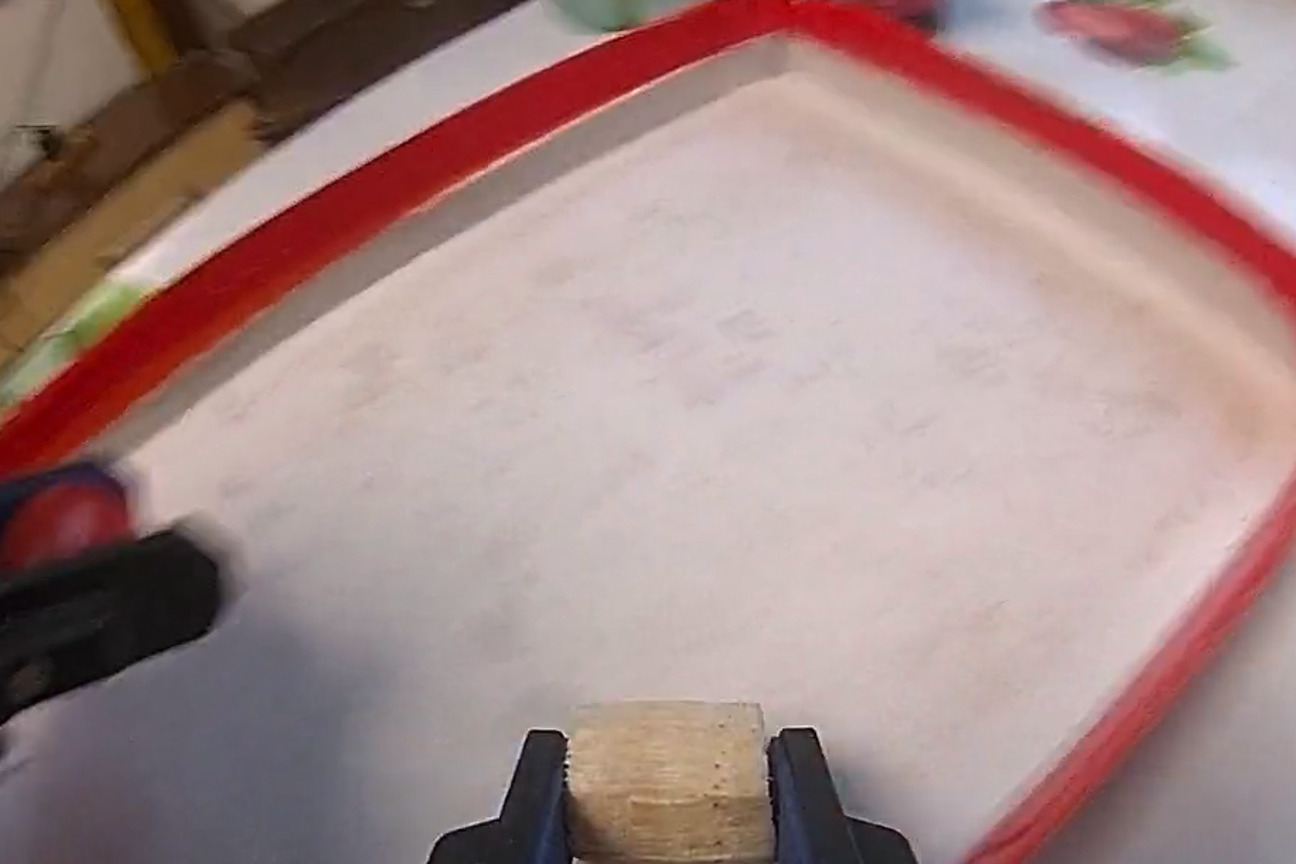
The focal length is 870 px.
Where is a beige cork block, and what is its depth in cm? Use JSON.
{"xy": [665, 782], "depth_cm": 10.4}
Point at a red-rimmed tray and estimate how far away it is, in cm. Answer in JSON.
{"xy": [768, 354], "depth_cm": 17.8}
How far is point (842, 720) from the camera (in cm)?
13.5
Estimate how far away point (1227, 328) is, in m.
0.165
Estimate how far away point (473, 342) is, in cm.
19.3
